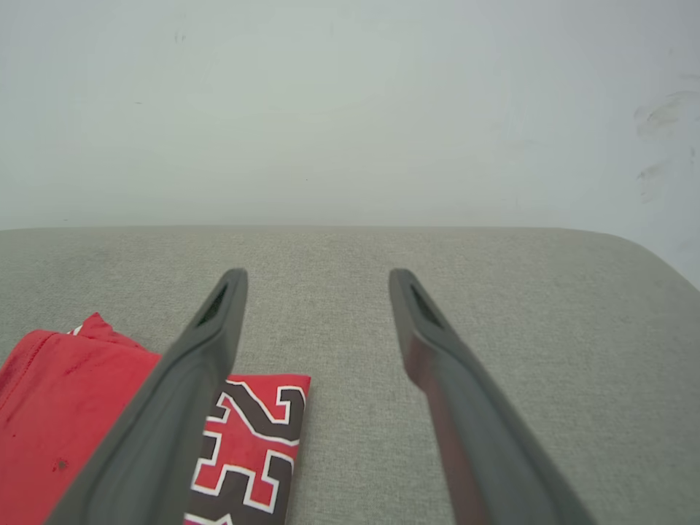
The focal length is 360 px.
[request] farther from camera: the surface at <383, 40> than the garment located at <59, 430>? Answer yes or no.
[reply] yes
